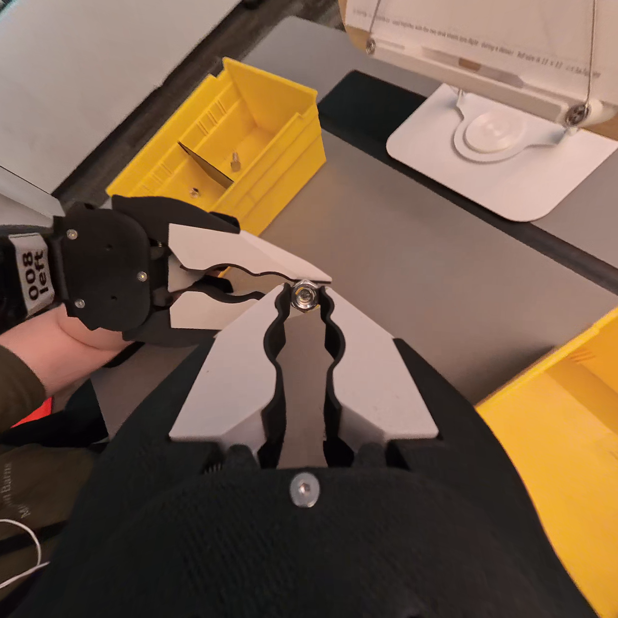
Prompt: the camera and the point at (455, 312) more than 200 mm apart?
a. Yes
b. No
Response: a

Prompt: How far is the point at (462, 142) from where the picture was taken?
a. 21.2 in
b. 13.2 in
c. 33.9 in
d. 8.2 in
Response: b

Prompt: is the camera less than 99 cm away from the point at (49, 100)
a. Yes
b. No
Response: b

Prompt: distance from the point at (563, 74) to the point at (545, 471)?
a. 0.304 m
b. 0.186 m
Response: a

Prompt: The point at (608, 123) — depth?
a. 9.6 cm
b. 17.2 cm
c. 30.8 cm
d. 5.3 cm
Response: b

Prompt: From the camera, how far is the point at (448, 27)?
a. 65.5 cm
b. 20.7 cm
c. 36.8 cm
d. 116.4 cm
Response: b

